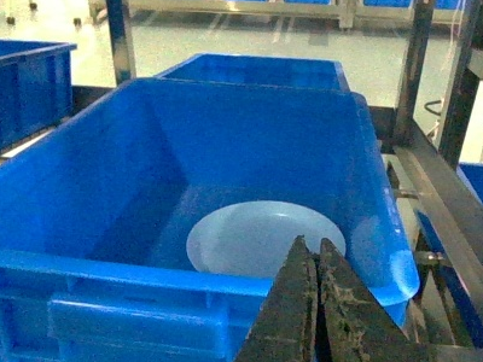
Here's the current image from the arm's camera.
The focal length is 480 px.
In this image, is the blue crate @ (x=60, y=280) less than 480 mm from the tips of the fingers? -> yes
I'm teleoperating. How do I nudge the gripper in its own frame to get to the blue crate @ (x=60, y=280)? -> 130 mm left; 140 mm down; 127 mm forward
